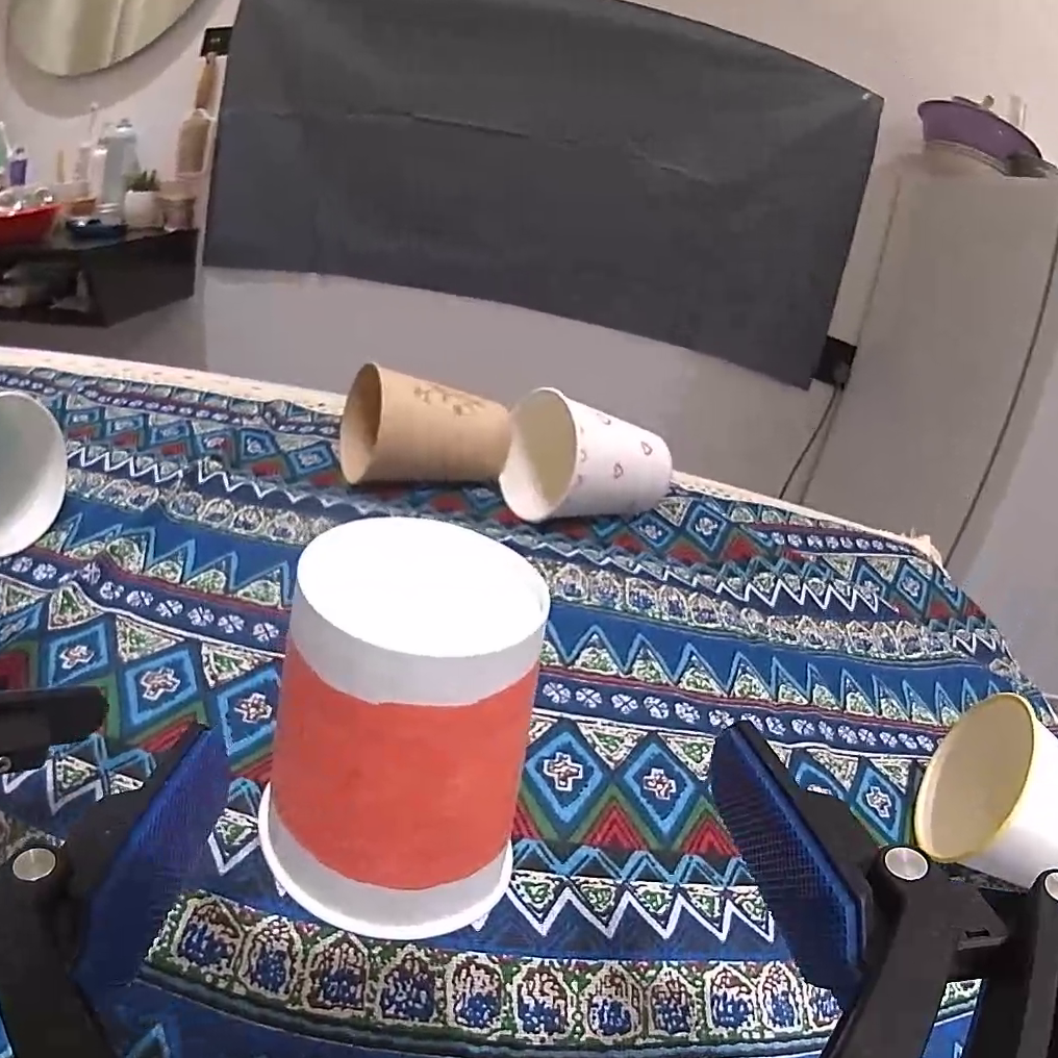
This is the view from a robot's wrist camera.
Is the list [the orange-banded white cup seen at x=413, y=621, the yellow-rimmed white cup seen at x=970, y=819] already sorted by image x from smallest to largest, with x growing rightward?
yes

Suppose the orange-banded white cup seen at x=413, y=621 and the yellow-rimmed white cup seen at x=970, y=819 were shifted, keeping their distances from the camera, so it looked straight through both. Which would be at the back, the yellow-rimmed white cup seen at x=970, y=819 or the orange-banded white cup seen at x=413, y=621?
the yellow-rimmed white cup

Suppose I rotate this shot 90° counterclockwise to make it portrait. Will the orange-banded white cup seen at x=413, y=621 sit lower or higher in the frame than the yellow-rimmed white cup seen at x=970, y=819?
lower

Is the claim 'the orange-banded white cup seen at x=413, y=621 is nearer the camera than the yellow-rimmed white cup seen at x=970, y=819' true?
yes

